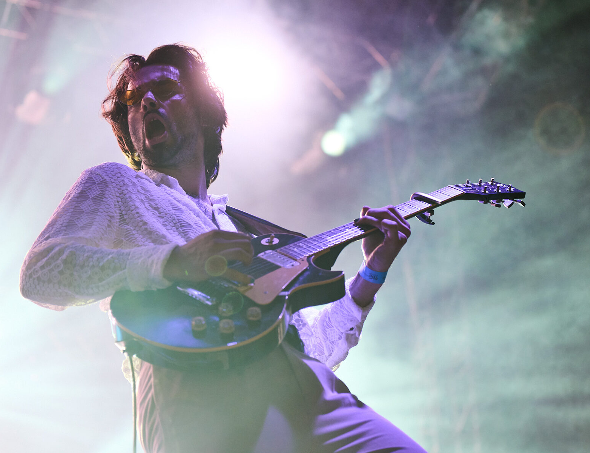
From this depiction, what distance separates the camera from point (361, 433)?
57.6 inches

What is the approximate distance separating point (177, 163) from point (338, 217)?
352 centimetres

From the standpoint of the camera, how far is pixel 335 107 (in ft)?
18.5

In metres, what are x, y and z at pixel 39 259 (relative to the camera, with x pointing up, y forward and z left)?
(-0.11, 1.45, 0.86)

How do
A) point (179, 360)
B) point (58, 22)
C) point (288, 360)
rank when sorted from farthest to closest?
point (58, 22) > point (288, 360) > point (179, 360)

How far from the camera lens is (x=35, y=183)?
5.58m

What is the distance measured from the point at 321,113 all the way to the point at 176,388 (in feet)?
15.7

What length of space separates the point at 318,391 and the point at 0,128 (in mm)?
5472

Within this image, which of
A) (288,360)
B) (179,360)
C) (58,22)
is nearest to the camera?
(179,360)

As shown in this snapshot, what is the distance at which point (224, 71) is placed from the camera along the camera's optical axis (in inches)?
213

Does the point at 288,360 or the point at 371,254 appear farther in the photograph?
the point at 371,254

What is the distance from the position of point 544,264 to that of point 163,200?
12.7ft

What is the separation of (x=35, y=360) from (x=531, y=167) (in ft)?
20.8

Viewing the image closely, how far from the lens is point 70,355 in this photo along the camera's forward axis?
19.3 ft

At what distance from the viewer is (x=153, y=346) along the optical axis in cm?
125

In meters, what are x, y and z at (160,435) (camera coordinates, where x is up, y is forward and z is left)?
(-0.68, 1.41, 0.44)

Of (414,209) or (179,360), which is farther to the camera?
(414,209)

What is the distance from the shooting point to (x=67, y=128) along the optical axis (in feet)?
18.4

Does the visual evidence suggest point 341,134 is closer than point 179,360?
No

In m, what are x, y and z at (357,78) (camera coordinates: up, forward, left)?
(1.87, 5.53, -0.78)

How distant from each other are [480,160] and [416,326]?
2038mm

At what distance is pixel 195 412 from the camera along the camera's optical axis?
1340mm

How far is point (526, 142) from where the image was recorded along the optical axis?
4.45 meters
